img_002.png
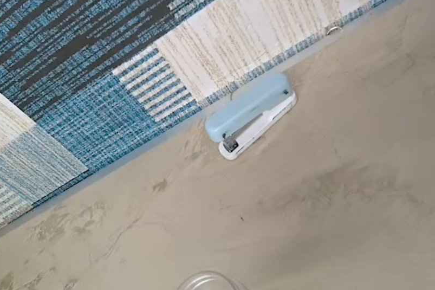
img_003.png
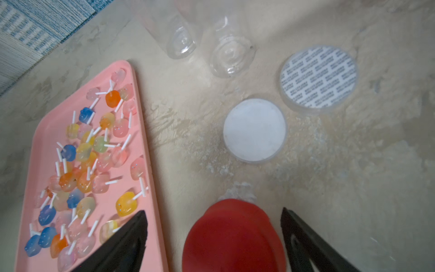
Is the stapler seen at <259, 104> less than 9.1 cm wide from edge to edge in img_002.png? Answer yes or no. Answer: Yes
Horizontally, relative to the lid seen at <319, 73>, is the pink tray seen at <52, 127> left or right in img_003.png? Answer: left
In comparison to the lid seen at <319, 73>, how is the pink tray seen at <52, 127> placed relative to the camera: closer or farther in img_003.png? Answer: farther
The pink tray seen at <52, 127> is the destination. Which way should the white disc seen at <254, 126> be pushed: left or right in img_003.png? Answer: left
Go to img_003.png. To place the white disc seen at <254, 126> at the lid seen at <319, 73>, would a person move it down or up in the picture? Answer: up
